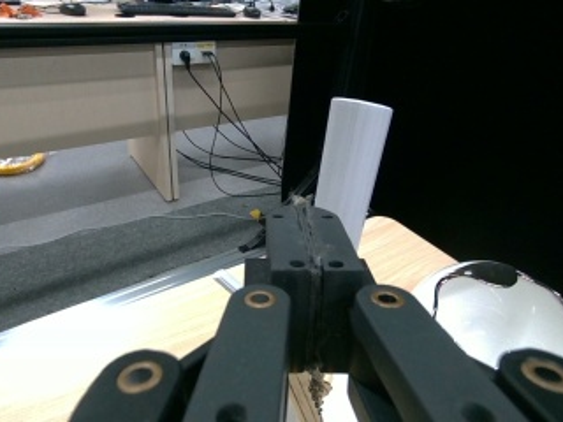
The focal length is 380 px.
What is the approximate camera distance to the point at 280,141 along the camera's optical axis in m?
2.016

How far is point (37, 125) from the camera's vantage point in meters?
1.126

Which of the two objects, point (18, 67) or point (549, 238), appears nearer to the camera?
point (549, 238)

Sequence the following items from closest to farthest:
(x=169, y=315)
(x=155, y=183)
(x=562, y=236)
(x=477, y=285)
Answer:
1. (x=477, y=285)
2. (x=169, y=315)
3. (x=562, y=236)
4. (x=155, y=183)

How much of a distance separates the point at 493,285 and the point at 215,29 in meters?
0.873

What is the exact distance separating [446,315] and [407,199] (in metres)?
0.802

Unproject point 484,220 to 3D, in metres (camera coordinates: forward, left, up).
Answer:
(0.894, -0.469, -0.022)

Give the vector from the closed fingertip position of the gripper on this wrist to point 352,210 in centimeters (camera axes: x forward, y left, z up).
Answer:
(4.7, -2.3, 0.7)

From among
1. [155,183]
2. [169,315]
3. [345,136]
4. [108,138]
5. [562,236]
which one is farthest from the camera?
[155,183]

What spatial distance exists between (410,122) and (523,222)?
36.2 centimetres

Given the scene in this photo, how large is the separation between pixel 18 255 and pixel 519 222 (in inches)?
57.31

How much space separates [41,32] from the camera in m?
0.682

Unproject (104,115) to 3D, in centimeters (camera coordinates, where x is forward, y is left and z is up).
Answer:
(122.6, 58.1, 31.6)

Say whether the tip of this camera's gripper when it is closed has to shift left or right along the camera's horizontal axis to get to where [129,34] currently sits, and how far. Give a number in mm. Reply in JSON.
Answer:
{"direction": "left", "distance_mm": 329}

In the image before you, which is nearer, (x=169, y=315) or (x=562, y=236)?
(x=169, y=315)

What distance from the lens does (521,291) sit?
0.953ft

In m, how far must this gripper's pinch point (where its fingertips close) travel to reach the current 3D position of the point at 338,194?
0.050

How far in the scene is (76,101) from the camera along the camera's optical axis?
3.797 ft

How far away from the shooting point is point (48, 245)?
129.7 cm

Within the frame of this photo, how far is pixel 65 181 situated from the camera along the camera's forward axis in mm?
1646

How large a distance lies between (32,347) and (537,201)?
2.907 ft

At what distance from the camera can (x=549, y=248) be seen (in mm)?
788

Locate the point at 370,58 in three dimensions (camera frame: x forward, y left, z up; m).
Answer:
(1.075, -0.249, 0.428)

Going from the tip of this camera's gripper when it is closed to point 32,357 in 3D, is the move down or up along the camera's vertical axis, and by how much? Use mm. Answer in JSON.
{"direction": "down", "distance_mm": 117}

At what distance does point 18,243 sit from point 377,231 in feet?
4.272

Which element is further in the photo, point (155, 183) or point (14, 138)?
point (155, 183)

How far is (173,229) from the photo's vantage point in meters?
1.457
